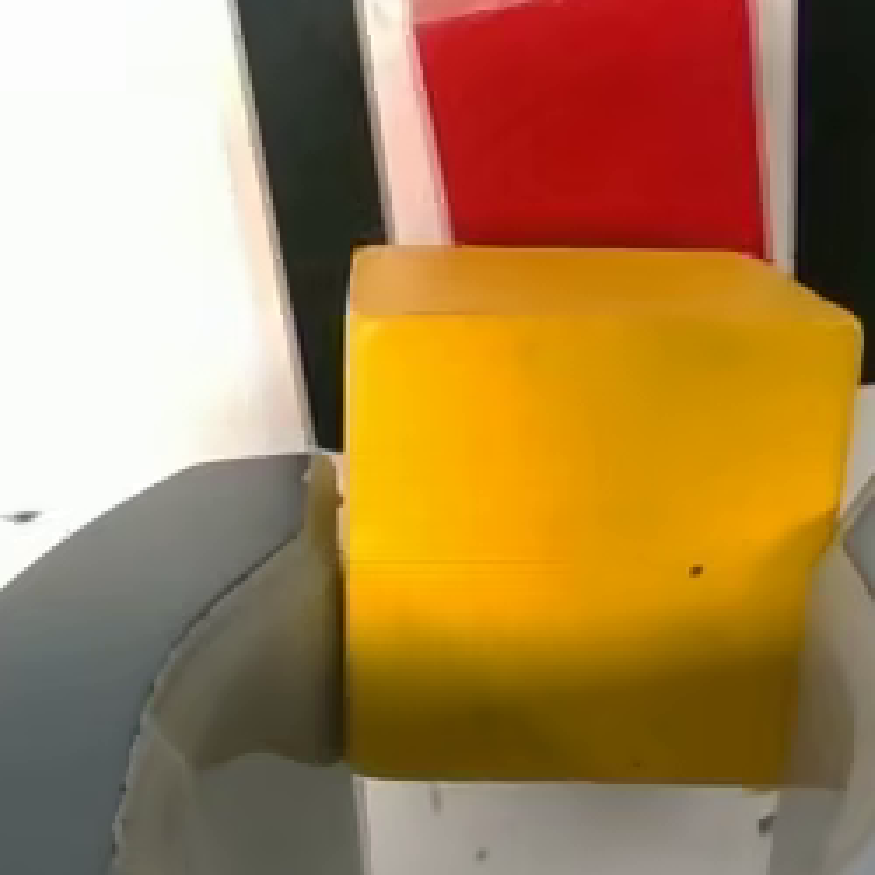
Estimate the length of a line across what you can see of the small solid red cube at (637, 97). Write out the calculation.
True size ~ 3.8 cm
Edges: (428, 111), (756, 90)
Size in pixels = sqrt((756 - 428)**2 + (111 - 90)**2) = 329 px
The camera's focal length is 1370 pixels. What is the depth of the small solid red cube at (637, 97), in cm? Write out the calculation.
Depth = focal length * true size / size in pixels = 1370 * 3.8 / 329 = 15.8 cm
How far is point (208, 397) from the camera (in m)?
0.23
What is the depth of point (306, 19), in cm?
19.7
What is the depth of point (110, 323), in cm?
22.1
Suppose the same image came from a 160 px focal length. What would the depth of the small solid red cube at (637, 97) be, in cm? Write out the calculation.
Depth = focal length * true size / size in pixels = 160 * 3.8 / 329 = 1.8 cm
